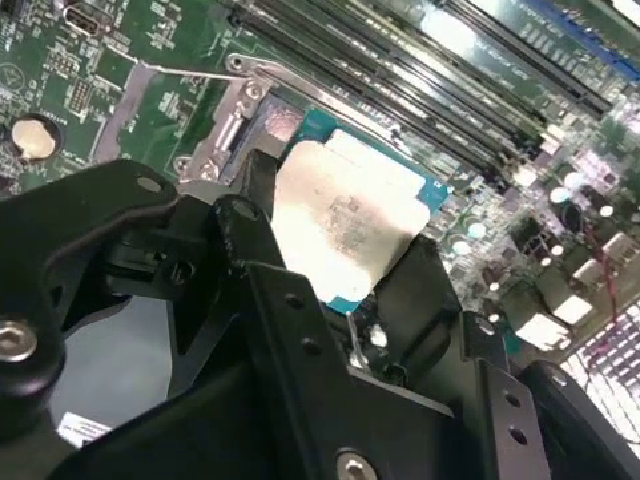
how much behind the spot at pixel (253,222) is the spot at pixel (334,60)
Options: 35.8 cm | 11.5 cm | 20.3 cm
11.5 cm
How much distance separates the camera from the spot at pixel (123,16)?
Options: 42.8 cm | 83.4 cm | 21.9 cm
21.9 cm
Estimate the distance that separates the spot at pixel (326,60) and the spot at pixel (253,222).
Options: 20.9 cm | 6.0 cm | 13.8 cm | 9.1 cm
13.8 cm
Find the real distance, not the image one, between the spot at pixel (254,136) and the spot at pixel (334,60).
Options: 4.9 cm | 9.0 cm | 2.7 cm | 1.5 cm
4.9 cm
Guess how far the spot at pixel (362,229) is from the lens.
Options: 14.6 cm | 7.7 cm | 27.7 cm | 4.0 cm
14.6 cm
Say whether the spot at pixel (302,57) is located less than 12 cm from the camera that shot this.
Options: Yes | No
No
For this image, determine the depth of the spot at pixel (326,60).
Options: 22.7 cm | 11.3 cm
22.7 cm
